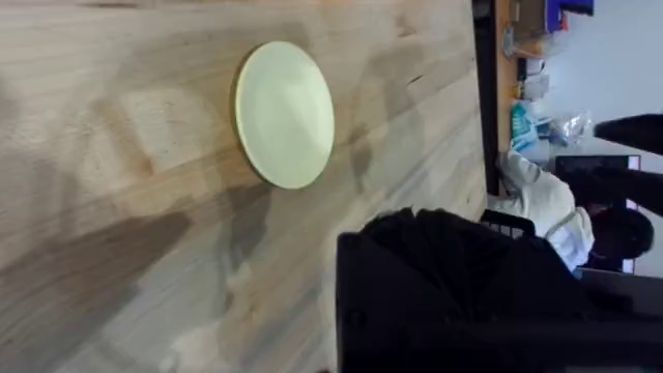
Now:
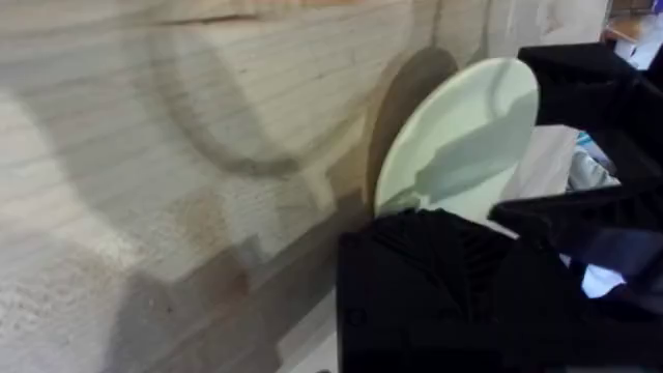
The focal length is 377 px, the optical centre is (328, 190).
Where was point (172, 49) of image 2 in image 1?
[84, 18]
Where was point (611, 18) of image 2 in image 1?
[515, 41]
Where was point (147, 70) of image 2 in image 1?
[71, 27]
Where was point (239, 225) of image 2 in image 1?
[140, 125]
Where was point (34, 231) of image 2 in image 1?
[16, 99]
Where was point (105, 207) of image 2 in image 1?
[53, 95]
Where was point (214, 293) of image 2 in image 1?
[128, 166]
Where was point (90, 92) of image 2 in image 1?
[41, 34]
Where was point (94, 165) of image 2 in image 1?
[46, 71]
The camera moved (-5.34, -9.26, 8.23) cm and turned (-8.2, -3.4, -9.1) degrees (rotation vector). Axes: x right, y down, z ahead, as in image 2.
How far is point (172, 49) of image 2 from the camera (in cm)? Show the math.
In image 1: (84, 18)
Lens distortion: small
With the camera's turn undone = (84, 18) rotated by (8.2, 3.4, 9.1) degrees = (131, -82)
Parallax in y = -82 - 49 = -131 px
Pixels from centre = -82 - 190 = -272 px
Depth = (focal length × move down - pixels from centre × move ahead) / parallax = (377 × (-9.26) - (-272) × 8.23) / (-131) = (-3491.02 - (-2238.56)) / (-131) = -1252.46 / (-131) = 9.6 cm
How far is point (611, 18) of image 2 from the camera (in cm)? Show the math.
In image 1: (515, 41)
Lens distortion: small
With the camera's turn undone = (515, 41) rotated by (8.2, 3.4, 9.1) degrees = (586, 6)
Parallax in x = 586 - 611 = -25 px
Pixels from centre = 586 - 328 = 258 px
Depth = (focal length × move right - pixels from centre × move ahead) / parallax = (377 × (-5.34) - 258 × 8.23) / (-25) = (-2013.18 - 2123.34) / (-25) = -4136.52 / (-25) = 165.5 cm
